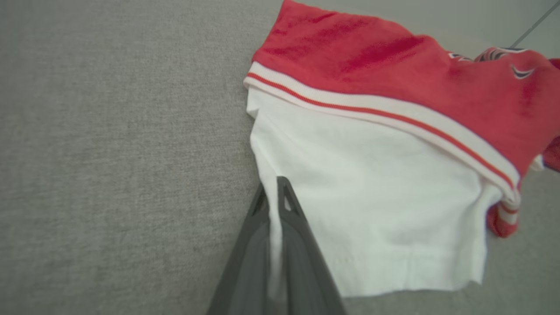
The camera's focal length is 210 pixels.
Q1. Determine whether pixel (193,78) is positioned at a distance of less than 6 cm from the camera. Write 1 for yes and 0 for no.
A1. 0

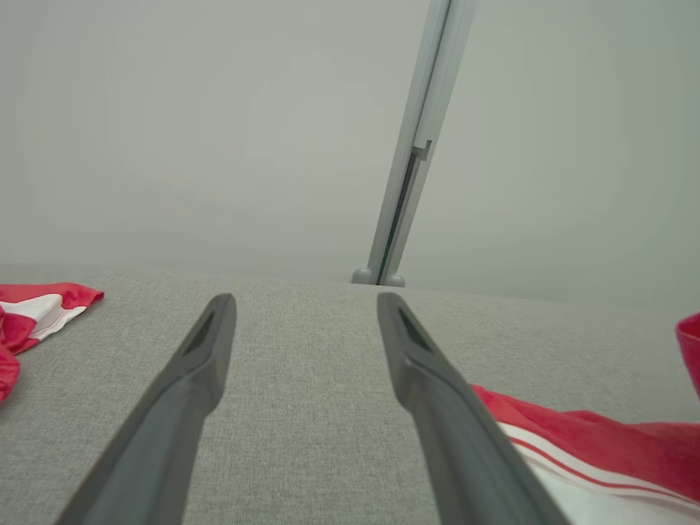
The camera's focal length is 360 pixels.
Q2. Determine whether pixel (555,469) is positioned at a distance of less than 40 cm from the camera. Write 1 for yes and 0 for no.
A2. 1

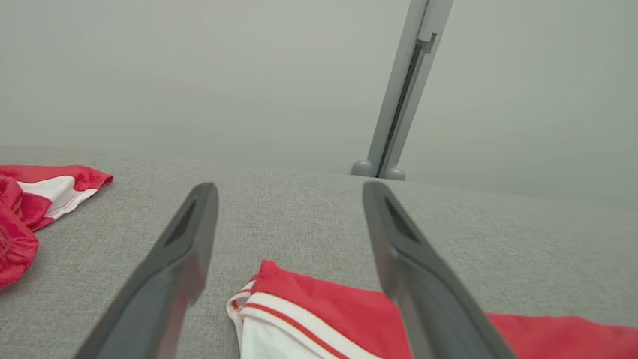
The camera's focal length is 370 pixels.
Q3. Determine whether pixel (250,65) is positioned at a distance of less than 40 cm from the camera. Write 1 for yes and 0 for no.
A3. 0

